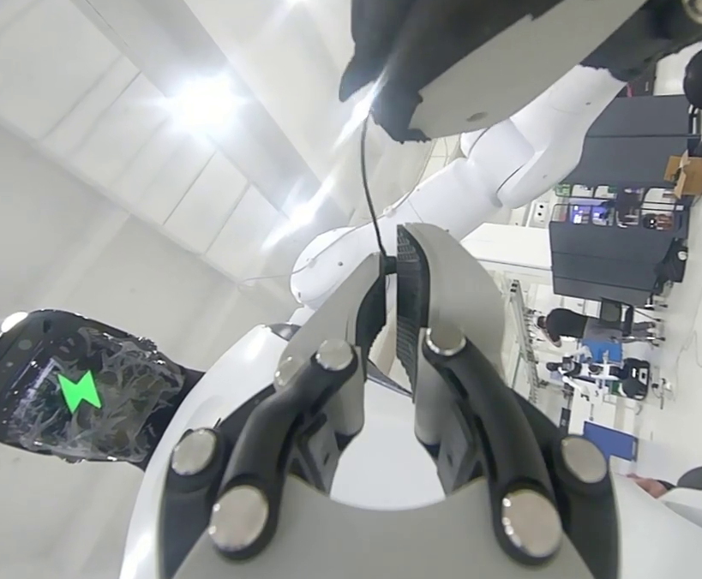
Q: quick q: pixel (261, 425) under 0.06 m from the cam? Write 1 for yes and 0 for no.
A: 0
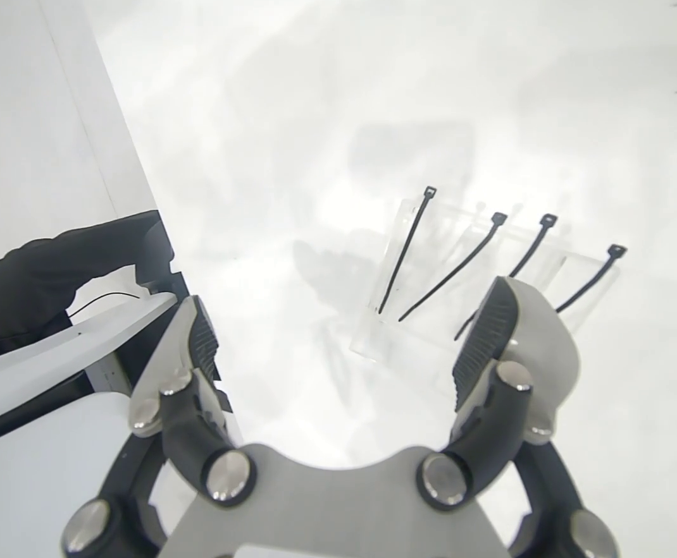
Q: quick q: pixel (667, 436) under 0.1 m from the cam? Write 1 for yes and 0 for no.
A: 0
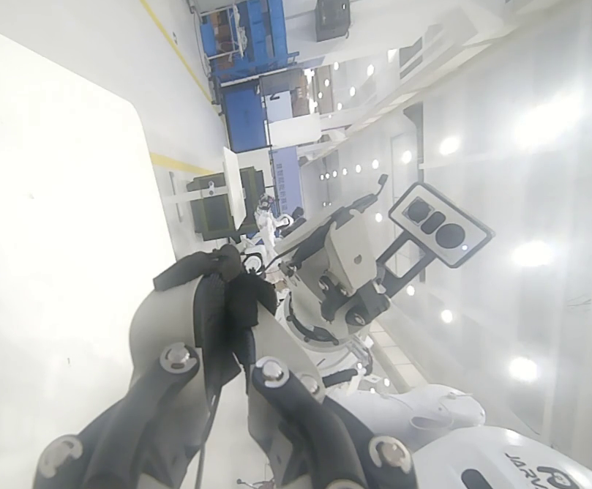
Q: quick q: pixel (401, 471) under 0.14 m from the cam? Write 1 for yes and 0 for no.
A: 1
